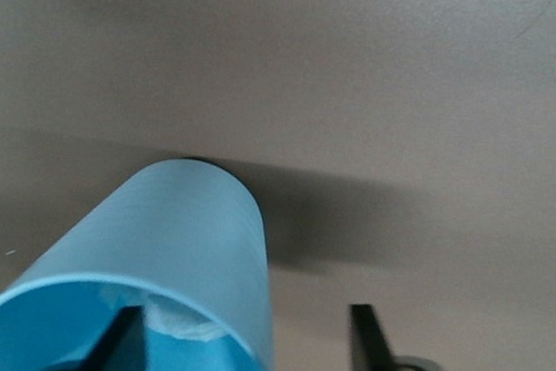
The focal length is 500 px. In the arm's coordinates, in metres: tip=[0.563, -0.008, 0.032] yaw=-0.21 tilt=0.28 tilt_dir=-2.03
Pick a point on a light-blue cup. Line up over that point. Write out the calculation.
Light-blue cup: pixel (172, 245)
Spot straight below the gripper: (257, 263)
Gap right in the image ≈ -0.013 m
Gap up in the image ≈ 0.048 m
Image right, in the arm's axes = (cos(yaw), sin(yaw)) = (cos(-0.21), sin(-0.21)) = (0.978, -0.208)
Image up, in the arm's axes = (-sin(yaw), cos(yaw)) = (0.208, 0.978)
Move = gap right × image right + gap up × image up = -0.013 × (0.978, -0.208) + 0.048 × (0.208, 0.978) = (-0.003, 0.050) m
Target = tip + move = (0.563, -0.008) + (-0.003, 0.050) = (0.560, 0.042) m
Distance to move = √((-0.003)² + 0.050²) = 0.050 m
Lined up to begin with (within 0.02 m)? 0.050 ≥ 0.02, so no
